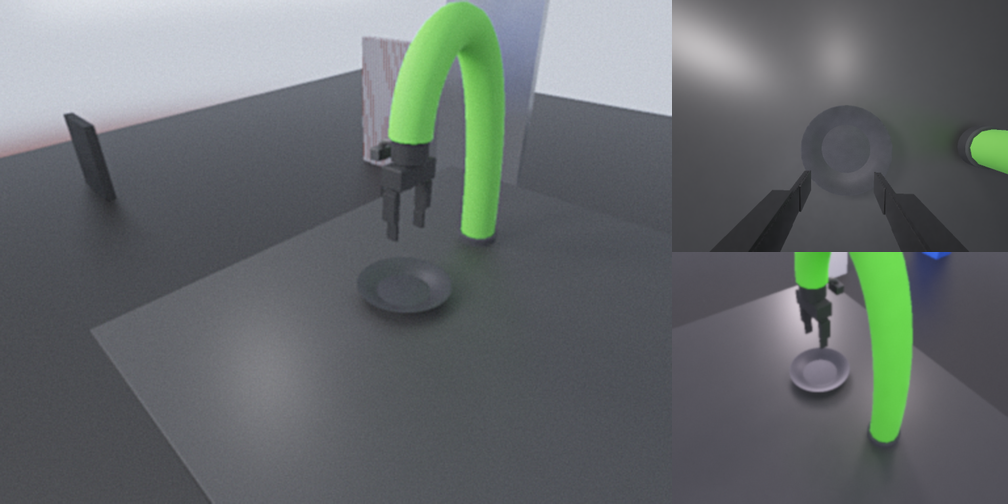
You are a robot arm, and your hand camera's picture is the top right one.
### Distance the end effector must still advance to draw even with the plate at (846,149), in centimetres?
~13.8 cm

